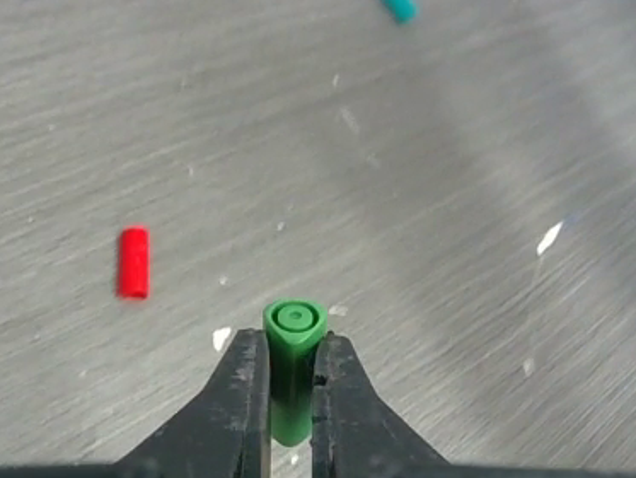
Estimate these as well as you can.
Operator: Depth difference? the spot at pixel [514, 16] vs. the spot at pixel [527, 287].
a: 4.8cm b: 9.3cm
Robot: b: 9.3cm
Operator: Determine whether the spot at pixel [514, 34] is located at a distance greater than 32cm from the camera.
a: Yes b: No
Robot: a: Yes
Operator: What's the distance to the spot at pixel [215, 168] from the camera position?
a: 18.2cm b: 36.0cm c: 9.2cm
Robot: b: 36.0cm
